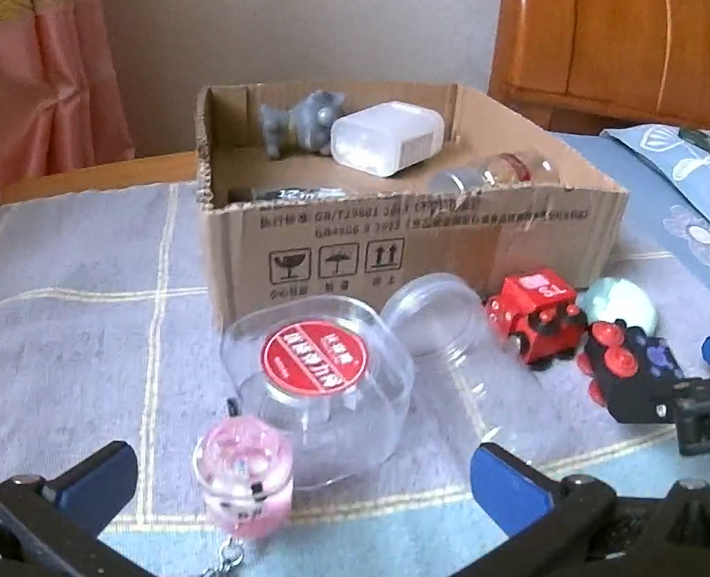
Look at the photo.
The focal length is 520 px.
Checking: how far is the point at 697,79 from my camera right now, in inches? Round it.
The depth is 35 in.

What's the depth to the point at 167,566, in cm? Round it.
17 cm or so.

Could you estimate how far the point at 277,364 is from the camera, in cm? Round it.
The depth is 20 cm.

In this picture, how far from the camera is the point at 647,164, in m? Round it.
Roughly 0.83 m from the viewpoint.

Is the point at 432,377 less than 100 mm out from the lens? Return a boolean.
False

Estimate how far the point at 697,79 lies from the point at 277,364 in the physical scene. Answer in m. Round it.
1.16 m or so.

